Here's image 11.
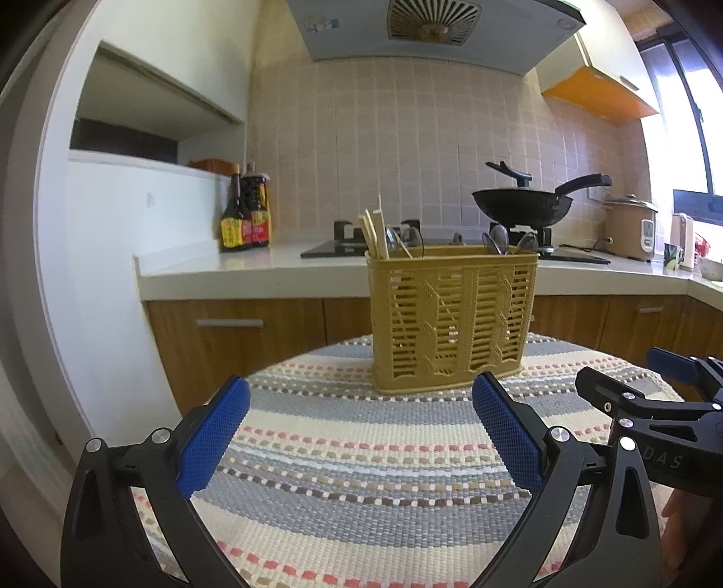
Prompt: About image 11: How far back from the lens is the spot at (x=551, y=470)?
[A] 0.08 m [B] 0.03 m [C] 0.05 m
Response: [C]

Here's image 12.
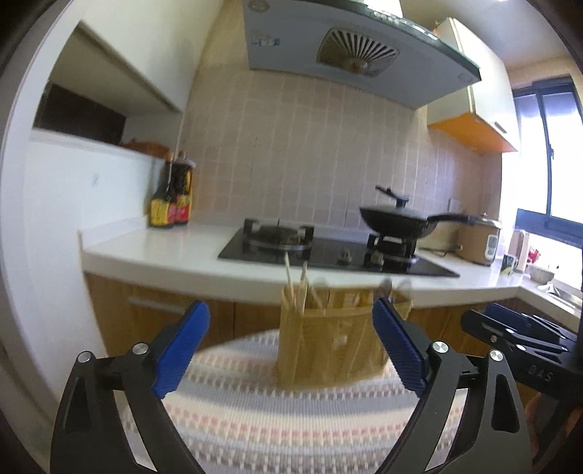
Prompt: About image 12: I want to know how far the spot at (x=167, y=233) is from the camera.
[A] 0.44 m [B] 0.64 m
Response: [B]

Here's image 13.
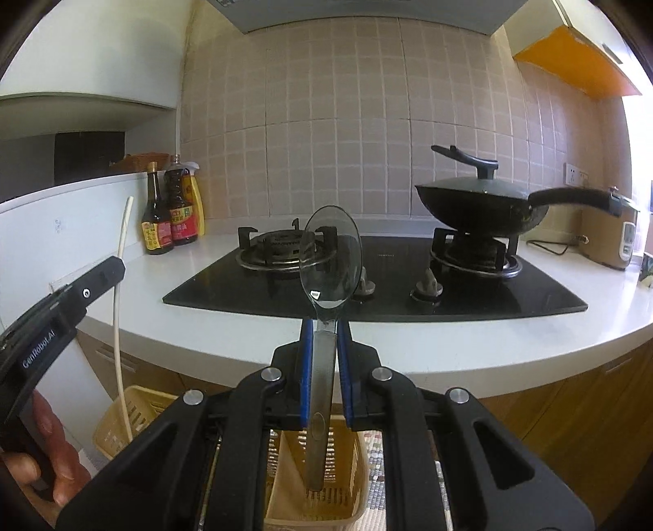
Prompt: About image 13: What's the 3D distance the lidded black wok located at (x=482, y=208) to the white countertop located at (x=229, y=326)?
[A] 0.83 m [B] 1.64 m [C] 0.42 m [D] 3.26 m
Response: [C]

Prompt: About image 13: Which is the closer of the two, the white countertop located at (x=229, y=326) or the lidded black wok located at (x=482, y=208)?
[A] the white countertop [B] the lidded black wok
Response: [A]

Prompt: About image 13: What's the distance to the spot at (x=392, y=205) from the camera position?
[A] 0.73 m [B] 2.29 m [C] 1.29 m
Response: [A]

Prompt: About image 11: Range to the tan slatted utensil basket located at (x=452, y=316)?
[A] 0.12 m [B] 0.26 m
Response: [B]

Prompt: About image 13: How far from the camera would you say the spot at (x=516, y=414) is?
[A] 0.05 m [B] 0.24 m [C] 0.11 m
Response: [B]

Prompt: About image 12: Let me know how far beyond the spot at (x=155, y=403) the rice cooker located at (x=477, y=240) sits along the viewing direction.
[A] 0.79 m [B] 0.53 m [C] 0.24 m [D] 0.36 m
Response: [A]

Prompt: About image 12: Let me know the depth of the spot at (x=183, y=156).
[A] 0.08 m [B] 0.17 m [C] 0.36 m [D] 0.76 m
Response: [D]

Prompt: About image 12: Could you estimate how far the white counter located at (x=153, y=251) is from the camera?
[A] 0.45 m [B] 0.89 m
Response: [A]

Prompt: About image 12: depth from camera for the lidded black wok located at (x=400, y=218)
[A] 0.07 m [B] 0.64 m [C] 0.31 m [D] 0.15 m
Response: [B]

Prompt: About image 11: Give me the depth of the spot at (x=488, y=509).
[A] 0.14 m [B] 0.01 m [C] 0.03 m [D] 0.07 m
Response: [A]

